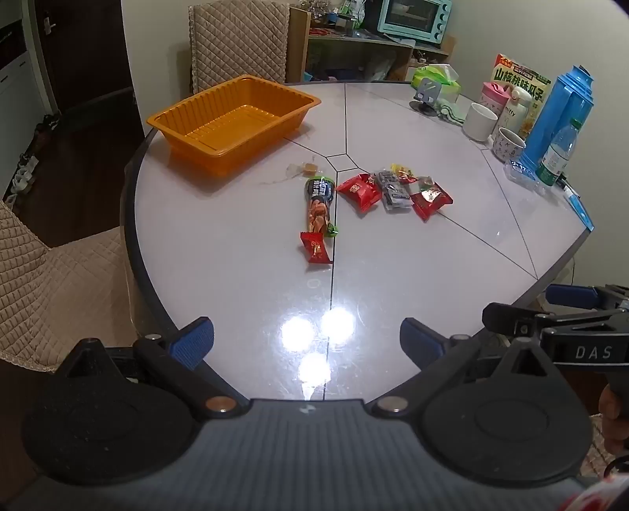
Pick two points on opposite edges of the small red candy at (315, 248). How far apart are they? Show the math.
Actual size ≈ 4.3 cm
Edge pixels: (310, 232), (320, 263)
Size in the image = √((320 − 310)² + (263 − 232)²) = 33 px
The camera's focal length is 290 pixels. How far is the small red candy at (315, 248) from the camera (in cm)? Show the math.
Distance from the camera = focal length × actual size ÷ size in the image = 290 × 4.3 ÷ 33 = 37.8 cm
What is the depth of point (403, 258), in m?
0.40
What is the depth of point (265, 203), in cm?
43.4
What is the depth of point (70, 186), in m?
1.42
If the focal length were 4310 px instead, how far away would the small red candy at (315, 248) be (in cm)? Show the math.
Distance from the camera = focal length × actual size ÷ size in the image = 4310 × 4.3 ÷ 33 = 561.6 cm
